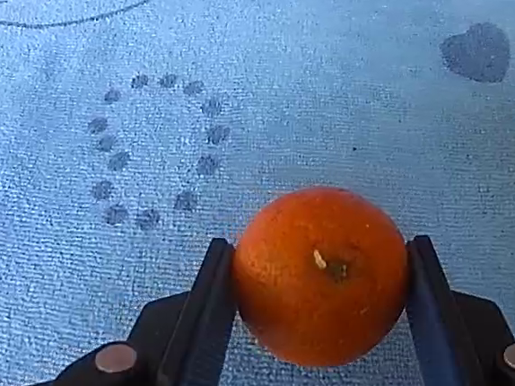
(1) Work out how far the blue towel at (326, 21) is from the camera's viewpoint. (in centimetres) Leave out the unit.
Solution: 22.8
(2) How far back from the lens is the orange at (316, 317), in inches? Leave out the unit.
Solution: 4.0
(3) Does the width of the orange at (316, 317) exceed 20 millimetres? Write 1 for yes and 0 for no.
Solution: 1
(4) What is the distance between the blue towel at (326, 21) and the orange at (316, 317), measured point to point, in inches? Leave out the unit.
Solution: 5.9
